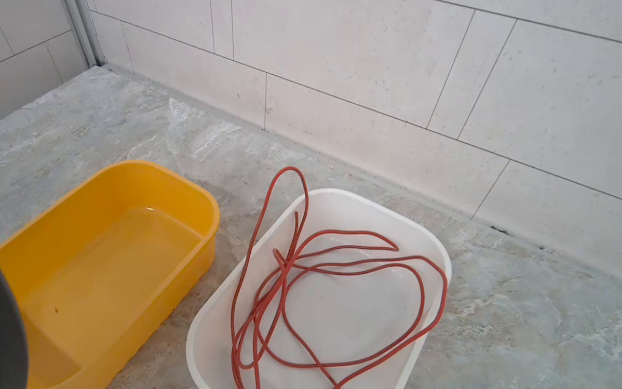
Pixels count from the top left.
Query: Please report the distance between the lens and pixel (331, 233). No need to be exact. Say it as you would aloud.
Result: Four hundred nineteen millimetres.
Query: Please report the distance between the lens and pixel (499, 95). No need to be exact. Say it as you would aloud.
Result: Four hundred twenty-six millimetres.
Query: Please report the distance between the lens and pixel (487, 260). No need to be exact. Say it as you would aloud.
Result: Four hundred thirty-five millimetres.
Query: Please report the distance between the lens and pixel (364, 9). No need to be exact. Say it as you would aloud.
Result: Four hundred forty-four millimetres.
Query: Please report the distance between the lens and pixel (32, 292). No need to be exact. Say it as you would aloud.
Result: Three hundred twenty-two millimetres.
